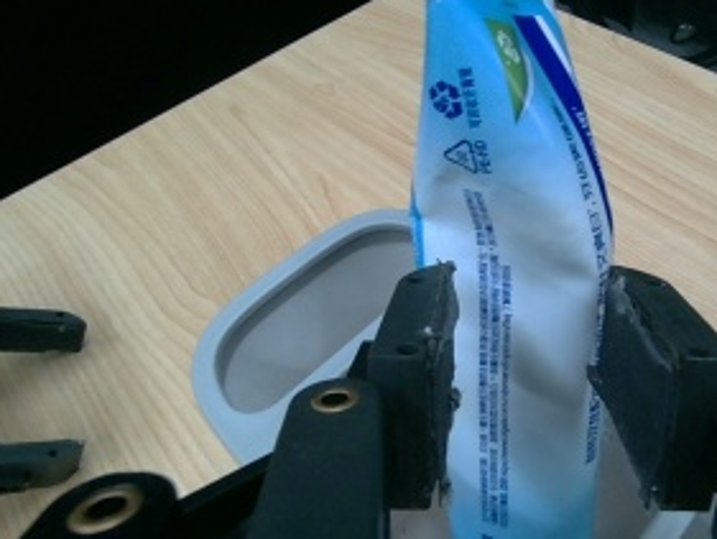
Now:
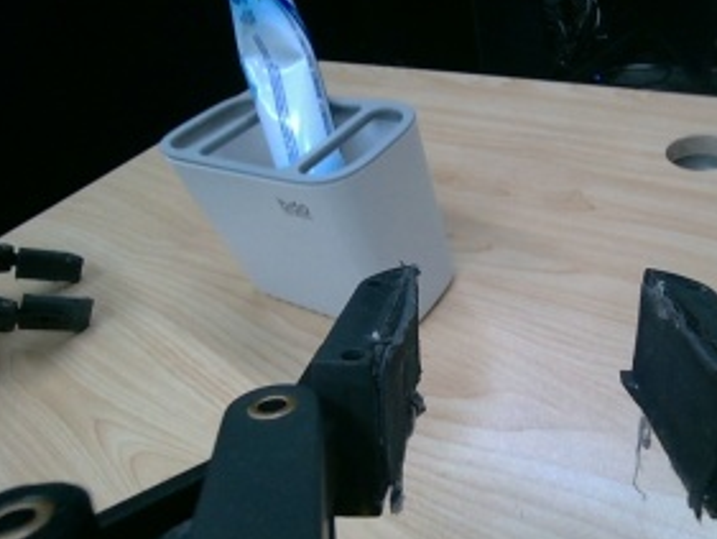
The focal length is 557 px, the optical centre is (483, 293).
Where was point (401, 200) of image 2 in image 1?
out of view
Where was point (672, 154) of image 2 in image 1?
out of view
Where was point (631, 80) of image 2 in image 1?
out of view
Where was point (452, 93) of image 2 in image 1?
[690, 109]
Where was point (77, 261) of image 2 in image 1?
[77, 329]
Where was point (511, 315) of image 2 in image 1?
out of view
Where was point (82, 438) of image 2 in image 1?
out of view
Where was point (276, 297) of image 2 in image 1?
out of view
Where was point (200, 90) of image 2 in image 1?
out of view
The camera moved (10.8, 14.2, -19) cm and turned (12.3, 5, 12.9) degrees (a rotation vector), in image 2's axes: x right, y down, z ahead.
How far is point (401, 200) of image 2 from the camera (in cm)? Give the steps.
In image 1: out of view, so can't triangulate
Depth ≈ 28.1 cm
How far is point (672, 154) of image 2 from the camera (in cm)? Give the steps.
In image 1: out of view, so can't triangulate
Depth ≈ 42.8 cm
